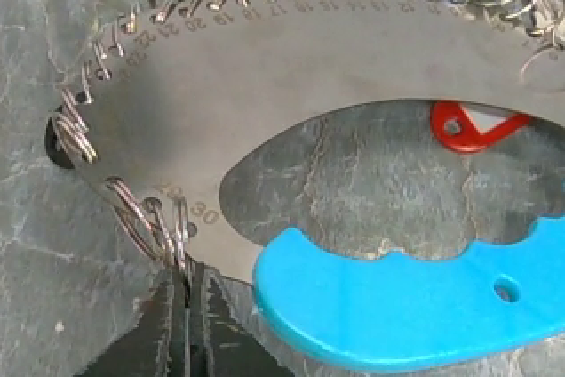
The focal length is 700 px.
Toward the red tag, does the stiff blue handle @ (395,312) need to move up or down in the image?
(1) up
(2) down
=> (1) up
From this view, does the red tag appear narrower than 35 millimeters?
(1) No
(2) Yes
=> (2) Yes
Does the stiff blue handle need moving right or left to be centred horizontally in the frame?
(1) right
(2) left
=> (2) left
